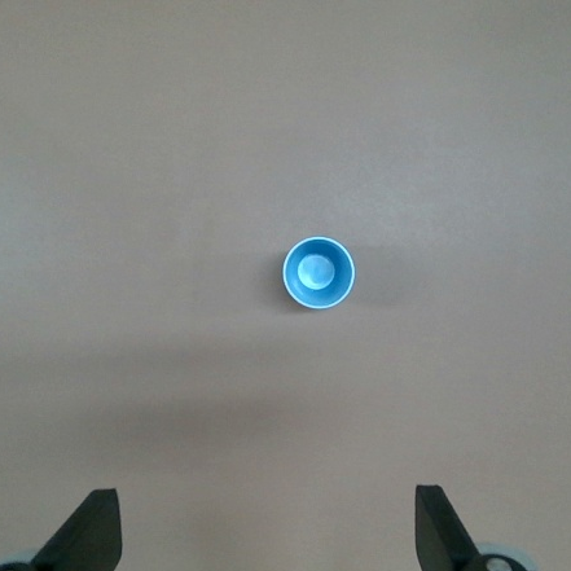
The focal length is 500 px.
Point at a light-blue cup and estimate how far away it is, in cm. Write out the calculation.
Location: (319, 268)
Opposite edges: (319, 237), (319, 308)
Span in the image = 308 - 237 = 71 px
Actual span: about 8.6 cm
Distance = focal length * actual span / span in the image = 500 * 8.6 / 71 = 60.6 cm
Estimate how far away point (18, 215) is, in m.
0.650
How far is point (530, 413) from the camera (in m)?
0.668
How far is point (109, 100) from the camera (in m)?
0.632
